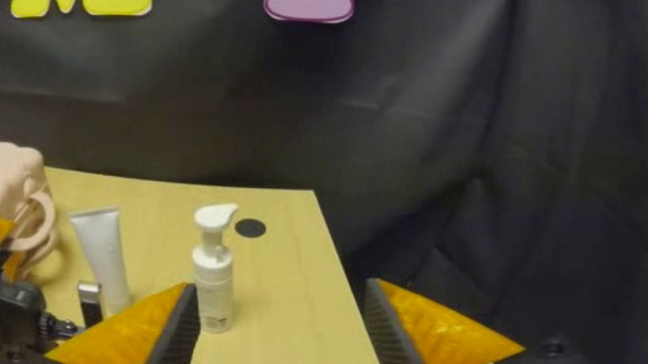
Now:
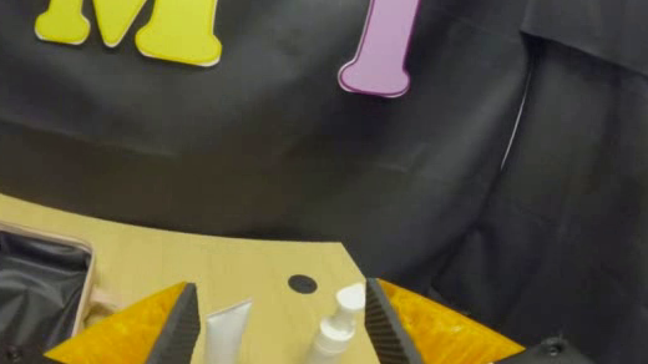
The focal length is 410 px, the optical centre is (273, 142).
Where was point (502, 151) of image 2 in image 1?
[496, 83]
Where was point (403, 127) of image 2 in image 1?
[363, 59]
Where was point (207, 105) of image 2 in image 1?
[147, 49]
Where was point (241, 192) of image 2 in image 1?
[198, 134]
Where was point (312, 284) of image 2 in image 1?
[267, 225]
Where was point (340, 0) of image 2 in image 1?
out of view
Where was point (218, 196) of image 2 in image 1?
[178, 139]
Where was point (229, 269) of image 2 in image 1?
[189, 217]
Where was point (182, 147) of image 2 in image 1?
[134, 93]
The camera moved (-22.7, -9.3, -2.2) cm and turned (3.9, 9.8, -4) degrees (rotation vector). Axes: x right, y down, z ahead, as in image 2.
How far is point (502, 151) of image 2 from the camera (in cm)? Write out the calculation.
Same point in image 1: (496, 83)
Lens distortion: too large to triangulate
Depth by eye ≈ 96.9 cm
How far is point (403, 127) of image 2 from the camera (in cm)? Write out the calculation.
Same point in image 1: (363, 59)
Lens distortion: too large to triangulate
Depth by eye ≈ 85.9 cm
